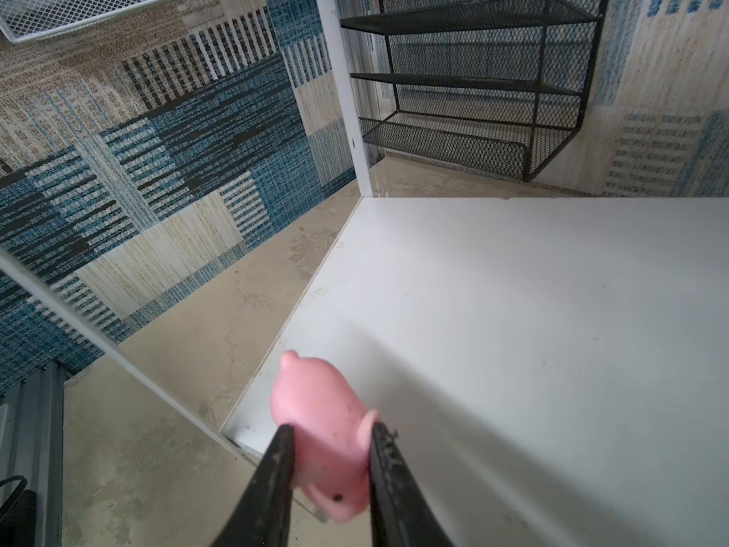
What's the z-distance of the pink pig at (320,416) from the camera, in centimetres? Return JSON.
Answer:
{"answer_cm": 9.4}
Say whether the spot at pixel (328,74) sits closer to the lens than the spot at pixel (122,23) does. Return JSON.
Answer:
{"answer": false}
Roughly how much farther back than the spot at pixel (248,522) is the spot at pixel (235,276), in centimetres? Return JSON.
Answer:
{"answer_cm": 44.9}
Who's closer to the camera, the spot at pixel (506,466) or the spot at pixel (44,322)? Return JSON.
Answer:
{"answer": "spot at pixel (506,466)"}
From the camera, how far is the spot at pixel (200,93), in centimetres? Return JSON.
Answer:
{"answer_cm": 46.5}
